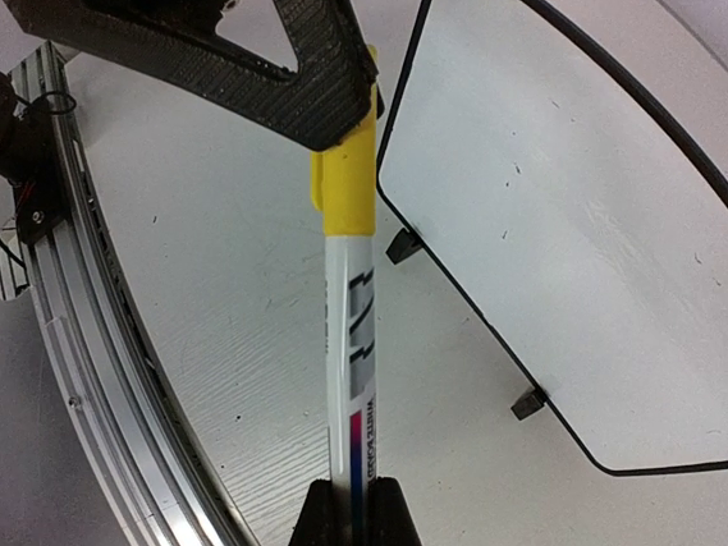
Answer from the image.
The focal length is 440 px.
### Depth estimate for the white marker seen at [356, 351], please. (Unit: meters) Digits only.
0.087

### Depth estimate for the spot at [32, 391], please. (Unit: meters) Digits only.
0.344

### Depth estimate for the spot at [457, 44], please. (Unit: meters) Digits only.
0.192

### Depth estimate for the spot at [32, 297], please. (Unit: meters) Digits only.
0.363

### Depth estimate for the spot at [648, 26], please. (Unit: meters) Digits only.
0.399

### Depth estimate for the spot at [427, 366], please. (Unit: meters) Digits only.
0.332

